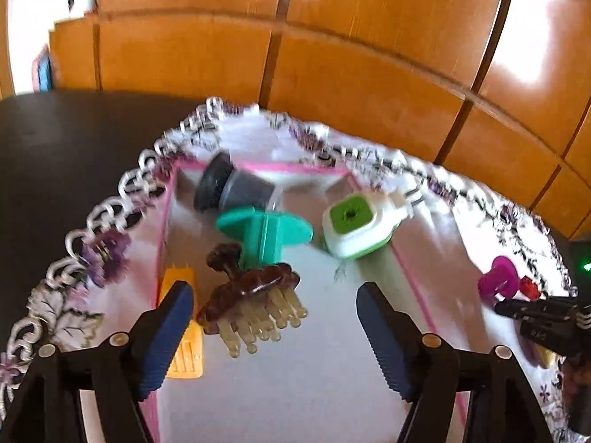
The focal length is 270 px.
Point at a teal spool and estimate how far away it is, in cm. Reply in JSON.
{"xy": [265, 232], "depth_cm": 19.7}
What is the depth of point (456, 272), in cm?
25.9
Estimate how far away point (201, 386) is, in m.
0.14
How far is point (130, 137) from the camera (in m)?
0.33
